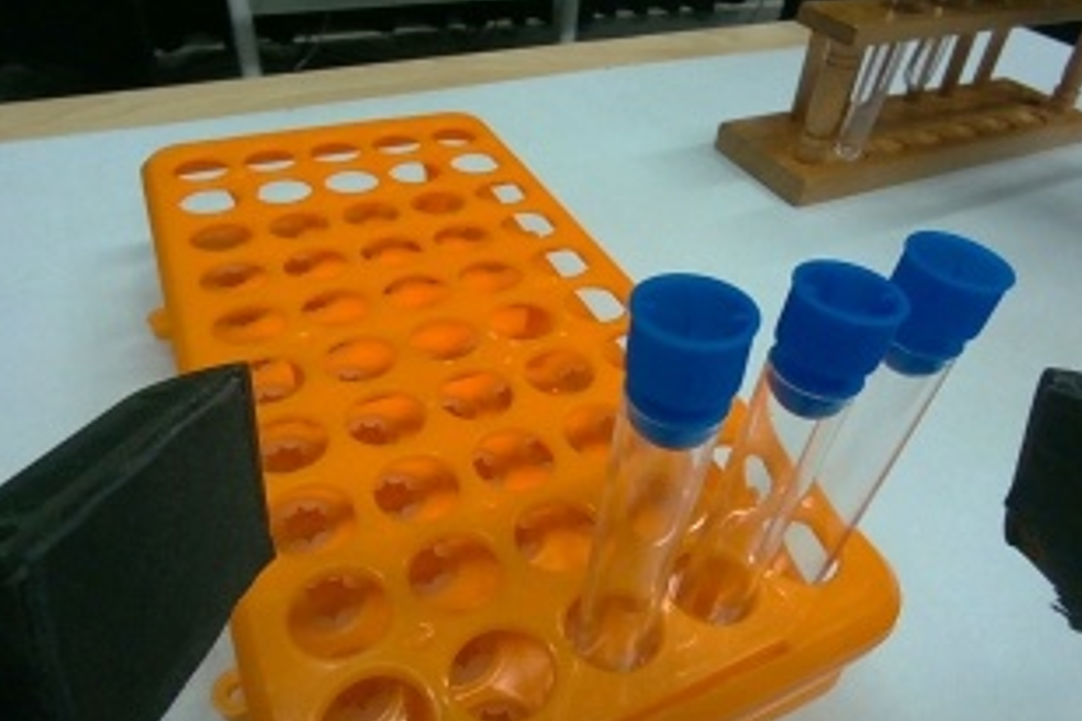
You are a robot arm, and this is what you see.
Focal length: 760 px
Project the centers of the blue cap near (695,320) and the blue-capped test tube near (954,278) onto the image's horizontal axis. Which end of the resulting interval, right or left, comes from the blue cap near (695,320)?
Left.

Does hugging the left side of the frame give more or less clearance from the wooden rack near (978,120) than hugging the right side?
More.

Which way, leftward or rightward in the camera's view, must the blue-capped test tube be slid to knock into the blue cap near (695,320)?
Leftward.

